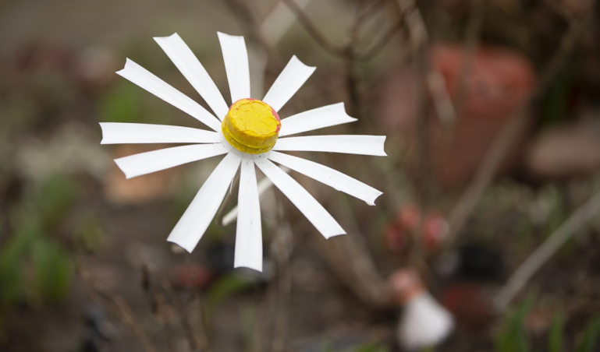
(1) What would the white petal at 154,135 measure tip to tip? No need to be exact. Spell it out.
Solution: Seven centimetres
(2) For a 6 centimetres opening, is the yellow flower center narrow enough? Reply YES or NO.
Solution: YES
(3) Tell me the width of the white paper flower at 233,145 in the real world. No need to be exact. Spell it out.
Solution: Seventeen centimetres
